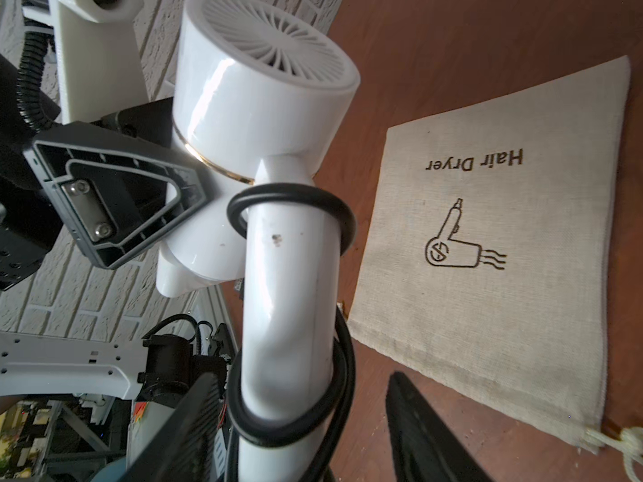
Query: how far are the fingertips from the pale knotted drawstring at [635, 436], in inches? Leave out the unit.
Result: 8.0
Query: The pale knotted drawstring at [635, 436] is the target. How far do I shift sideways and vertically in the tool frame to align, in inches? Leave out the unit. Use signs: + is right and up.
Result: (7.1, -3.3)
